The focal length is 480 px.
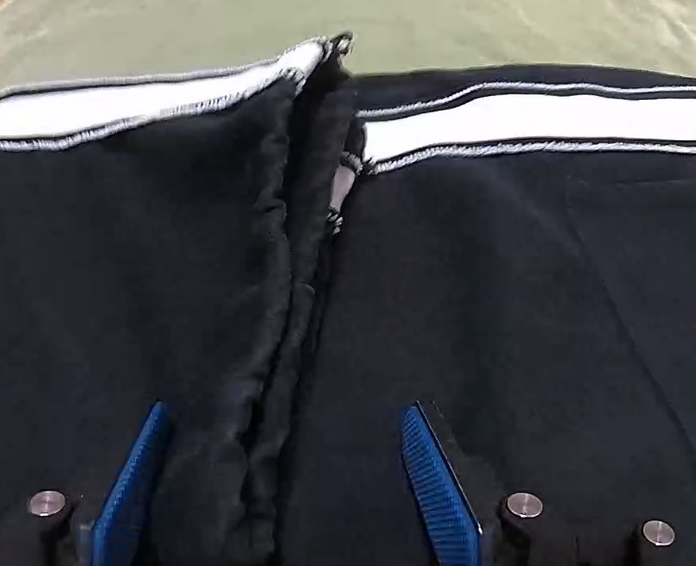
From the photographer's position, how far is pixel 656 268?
0.511ft

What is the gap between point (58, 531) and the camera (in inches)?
2.42

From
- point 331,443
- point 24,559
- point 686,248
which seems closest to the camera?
point 24,559

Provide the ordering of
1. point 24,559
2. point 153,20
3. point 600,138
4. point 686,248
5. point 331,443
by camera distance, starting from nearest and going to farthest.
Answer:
point 24,559
point 331,443
point 686,248
point 600,138
point 153,20

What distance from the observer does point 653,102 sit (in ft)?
0.697

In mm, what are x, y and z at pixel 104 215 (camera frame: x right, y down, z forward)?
(-102, -29, 186)

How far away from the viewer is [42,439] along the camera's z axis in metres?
0.131

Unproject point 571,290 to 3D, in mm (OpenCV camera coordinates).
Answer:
(77, 2, 154)

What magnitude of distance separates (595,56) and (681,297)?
0.851 feet

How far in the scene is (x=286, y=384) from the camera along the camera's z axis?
0.132 metres

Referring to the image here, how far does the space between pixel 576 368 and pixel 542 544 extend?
3.18 inches

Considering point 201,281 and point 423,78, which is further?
point 423,78

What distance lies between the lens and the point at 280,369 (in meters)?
0.135

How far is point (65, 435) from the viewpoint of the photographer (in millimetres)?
132

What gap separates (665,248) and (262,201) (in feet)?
0.513

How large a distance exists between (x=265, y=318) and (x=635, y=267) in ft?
0.439

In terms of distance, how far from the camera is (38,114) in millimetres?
233

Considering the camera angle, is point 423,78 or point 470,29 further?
point 470,29

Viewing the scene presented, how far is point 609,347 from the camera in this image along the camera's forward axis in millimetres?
139

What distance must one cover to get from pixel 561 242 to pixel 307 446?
0.377 feet

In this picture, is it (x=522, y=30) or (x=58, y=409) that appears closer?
(x=58, y=409)

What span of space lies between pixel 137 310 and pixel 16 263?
7.8 centimetres

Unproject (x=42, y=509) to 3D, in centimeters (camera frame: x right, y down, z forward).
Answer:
(-5.1, 3.9, 6.4)
